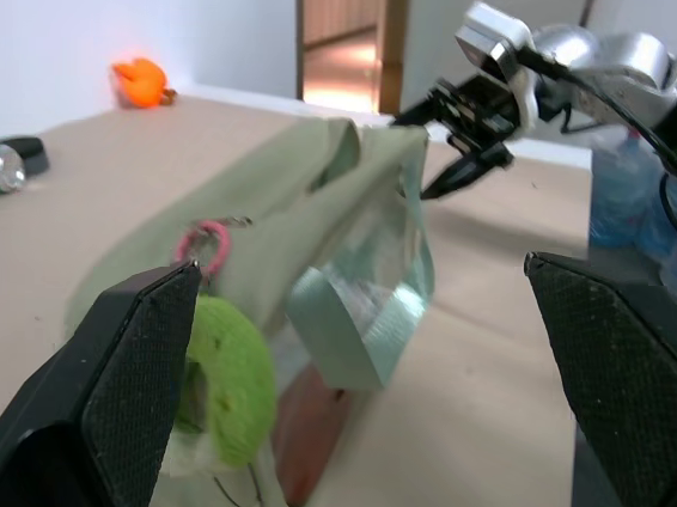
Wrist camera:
Straight-line distance, the surface at <133, 118> to the surface at <516, 69>: 652 mm.
The camera's distance to the surface at <152, 55> comes out to 854 mm.
The camera sees the surface at <325, 169> at a depth of 254 mm.
Seen from the camera, the surface at <145, 67> lies at a depth of 815 mm.
Of the two, the surface at <127, 67> and the surface at <258, 214>, the farther is the surface at <127, 67>.
